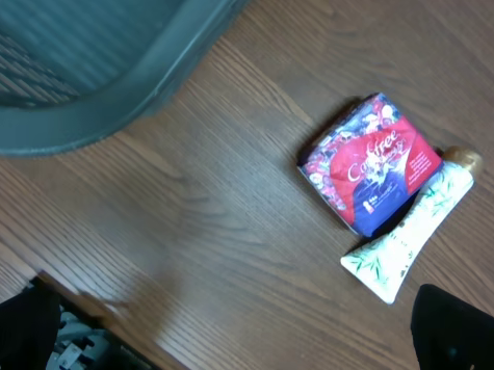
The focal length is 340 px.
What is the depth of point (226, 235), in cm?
42.2
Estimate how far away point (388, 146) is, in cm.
38.0
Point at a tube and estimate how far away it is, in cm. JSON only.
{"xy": [380, 262], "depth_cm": 40.1}
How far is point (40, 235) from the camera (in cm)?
39.6
